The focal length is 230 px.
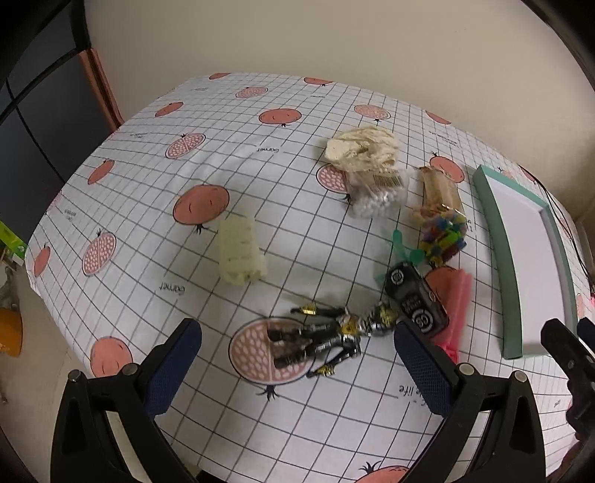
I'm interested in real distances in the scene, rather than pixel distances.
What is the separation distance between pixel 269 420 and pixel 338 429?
0.058 m

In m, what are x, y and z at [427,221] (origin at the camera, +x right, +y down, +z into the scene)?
(0.136, -0.036, 0.210)

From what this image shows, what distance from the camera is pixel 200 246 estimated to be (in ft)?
0.737

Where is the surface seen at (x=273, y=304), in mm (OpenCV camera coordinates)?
(-20, 43, 199)

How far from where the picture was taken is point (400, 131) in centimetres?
33.2

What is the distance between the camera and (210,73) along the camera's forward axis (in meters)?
0.516

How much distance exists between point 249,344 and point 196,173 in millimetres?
230

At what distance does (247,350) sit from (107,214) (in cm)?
28.9

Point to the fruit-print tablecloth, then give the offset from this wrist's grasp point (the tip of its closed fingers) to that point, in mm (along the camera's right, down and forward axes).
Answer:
[156,207], offset (-181, -97, 120)

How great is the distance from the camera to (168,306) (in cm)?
19.5

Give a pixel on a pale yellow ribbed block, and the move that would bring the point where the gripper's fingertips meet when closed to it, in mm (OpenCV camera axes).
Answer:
(240,253), offset (-42, -37, 39)

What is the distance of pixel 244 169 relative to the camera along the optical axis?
10.87 inches

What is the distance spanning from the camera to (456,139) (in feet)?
1.119

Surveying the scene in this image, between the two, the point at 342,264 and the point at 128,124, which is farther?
the point at 128,124

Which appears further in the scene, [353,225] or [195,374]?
[353,225]

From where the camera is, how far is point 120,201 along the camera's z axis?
0.852 ft

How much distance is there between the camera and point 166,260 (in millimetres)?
217

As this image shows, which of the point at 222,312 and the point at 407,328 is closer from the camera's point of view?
the point at 407,328

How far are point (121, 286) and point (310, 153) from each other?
0.293 metres
